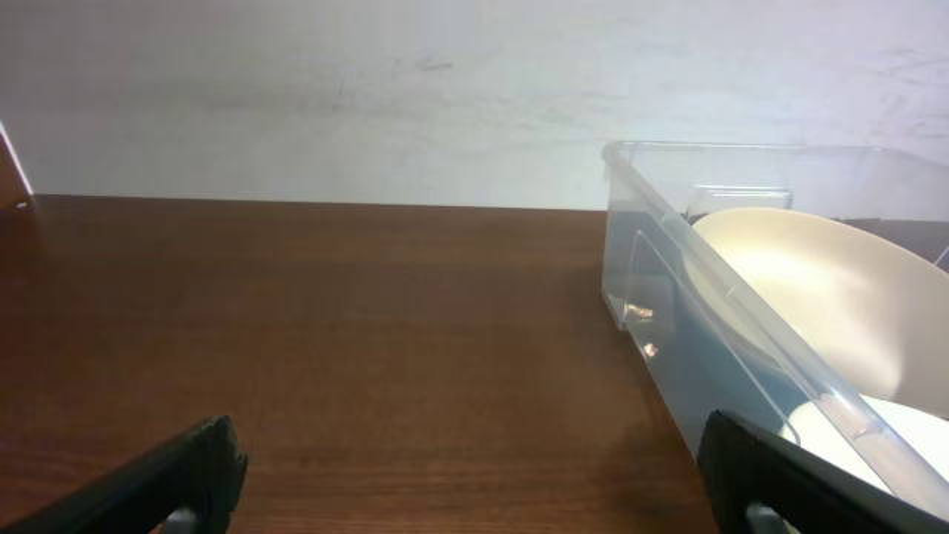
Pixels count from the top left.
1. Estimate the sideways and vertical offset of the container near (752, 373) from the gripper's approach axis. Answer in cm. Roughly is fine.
right: 13 cm / down: 7 cm
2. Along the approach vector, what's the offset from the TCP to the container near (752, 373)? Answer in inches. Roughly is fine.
4 in
